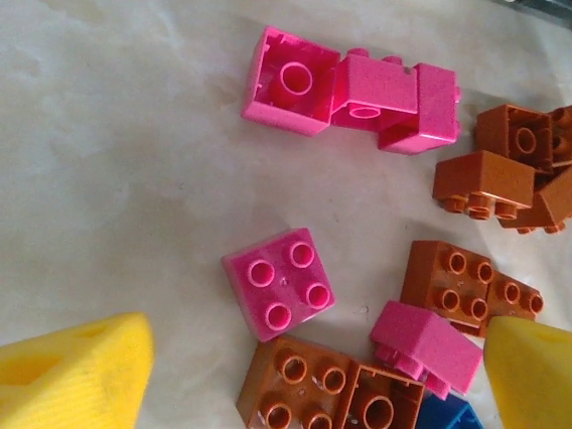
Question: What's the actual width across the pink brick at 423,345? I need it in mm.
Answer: That'd be about 25 millimeters.

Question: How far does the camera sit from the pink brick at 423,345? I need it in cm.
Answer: It's roughly 14.8 centimeters from the lens.

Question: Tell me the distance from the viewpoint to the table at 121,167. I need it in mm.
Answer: 145 millimeters or so.

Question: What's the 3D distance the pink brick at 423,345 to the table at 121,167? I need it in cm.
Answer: I'd say 13.0 centimeters.

